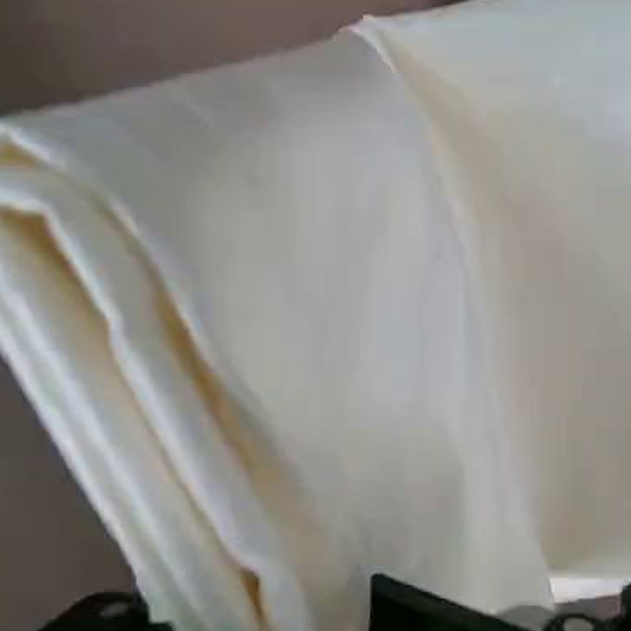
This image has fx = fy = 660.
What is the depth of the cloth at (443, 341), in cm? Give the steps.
Actual size ≈ 21.8 cm
Edge pixels: (356, 24), (516, 606)
Apparent size = √((516 - 356)² + (606 - 24)²) = 604 px
Depth = focal length × actual size / apparent size = 660 × 21.8 / 604 = 23.8 cm
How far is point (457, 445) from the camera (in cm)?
19.6
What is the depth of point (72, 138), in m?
0.104
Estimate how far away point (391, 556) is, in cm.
14.7
